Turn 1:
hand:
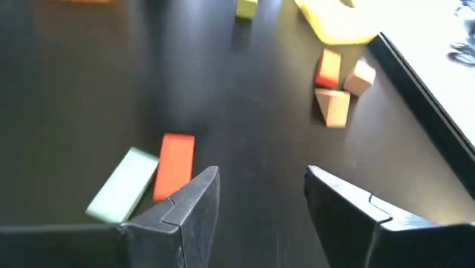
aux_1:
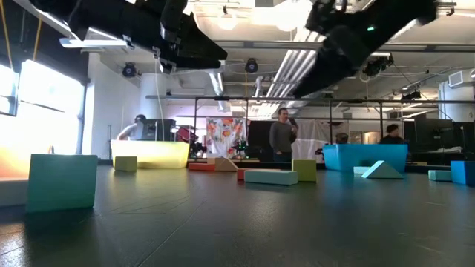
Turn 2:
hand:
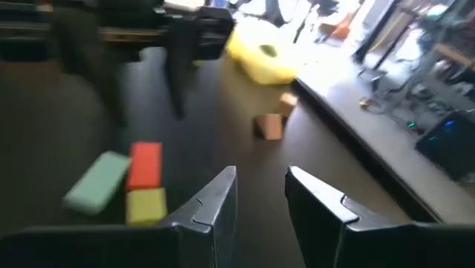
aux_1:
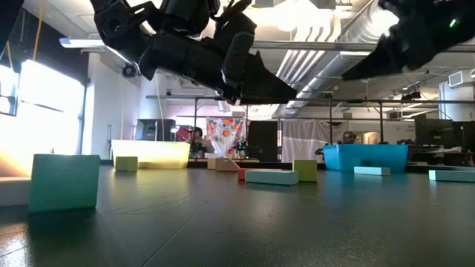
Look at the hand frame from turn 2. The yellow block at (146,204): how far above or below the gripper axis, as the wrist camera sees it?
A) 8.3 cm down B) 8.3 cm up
A) 8.3 cm down
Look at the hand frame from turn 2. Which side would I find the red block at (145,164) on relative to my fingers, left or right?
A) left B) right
A) left
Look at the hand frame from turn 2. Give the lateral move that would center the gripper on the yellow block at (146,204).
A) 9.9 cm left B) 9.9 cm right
A) 9.9 cm left
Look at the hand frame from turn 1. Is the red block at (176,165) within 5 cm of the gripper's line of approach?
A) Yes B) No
B) No
